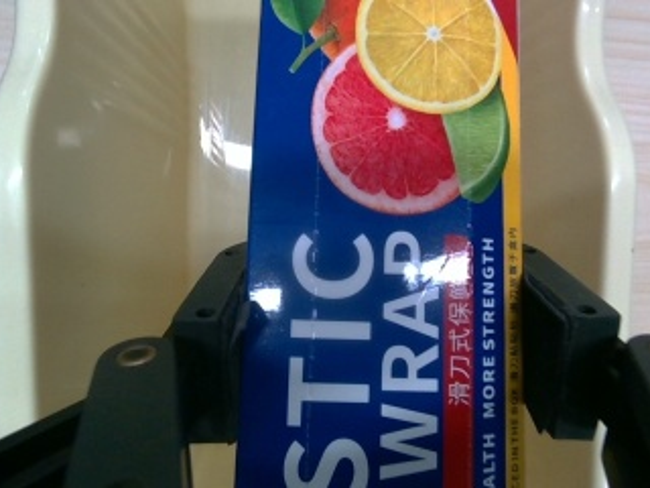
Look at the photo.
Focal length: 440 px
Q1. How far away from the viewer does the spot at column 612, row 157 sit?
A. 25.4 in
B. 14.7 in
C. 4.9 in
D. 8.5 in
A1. C

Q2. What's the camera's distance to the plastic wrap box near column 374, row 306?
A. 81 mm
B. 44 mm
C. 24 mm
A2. A

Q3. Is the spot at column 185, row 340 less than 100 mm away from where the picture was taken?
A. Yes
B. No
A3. A

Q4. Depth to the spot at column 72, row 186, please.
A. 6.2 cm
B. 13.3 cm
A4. B

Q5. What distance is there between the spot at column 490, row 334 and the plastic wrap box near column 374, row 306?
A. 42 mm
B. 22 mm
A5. B

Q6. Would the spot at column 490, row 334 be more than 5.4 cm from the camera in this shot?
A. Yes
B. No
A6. A

